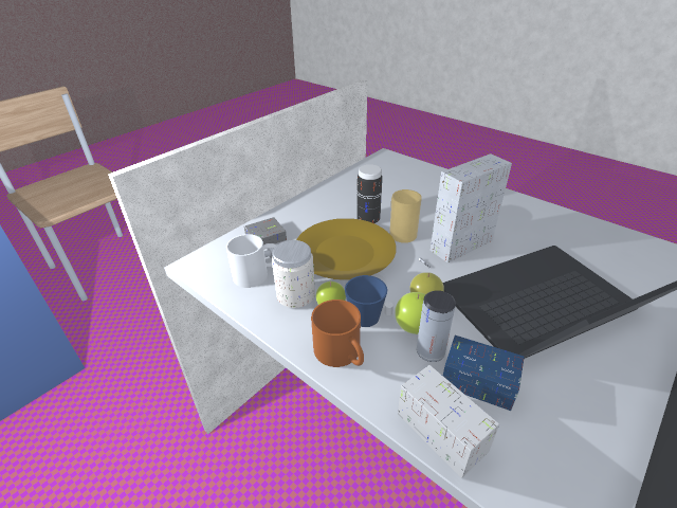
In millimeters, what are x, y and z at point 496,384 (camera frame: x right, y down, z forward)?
(250, 207, 684)

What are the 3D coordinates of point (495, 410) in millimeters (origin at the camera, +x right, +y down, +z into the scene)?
(257, 255, 707)

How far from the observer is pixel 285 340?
0.831 m

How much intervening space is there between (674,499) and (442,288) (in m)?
0.479

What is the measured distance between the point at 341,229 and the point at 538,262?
47.5 centimetres

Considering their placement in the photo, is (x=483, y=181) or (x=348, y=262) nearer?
(x=483, y=181)

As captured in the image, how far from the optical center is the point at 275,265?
2.775 feet

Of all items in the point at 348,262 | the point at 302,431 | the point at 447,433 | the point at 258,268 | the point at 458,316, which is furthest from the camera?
the point at 302,431

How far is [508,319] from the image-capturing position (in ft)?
2.786

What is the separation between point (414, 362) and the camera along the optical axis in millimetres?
785

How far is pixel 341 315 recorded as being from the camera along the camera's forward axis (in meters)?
0.817

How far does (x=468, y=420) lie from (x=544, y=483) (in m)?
0.143

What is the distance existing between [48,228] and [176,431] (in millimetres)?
1039

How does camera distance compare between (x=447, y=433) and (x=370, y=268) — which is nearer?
(x=447, y=433)

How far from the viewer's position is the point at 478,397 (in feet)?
2.358

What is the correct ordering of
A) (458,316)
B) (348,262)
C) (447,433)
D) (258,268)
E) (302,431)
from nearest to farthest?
1. (447,433)
2. (458,316)
3. (258,268)
4. (348,262)
5. (302,431)

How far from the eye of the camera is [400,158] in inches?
57.30

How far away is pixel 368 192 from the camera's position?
3.526 ft

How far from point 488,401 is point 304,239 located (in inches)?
21.90

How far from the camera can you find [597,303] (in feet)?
2.892

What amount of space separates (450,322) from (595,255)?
527mm

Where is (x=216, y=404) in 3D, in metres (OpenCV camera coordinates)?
(-0.429, 0.530, 1.518)

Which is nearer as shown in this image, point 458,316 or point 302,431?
point 458,316
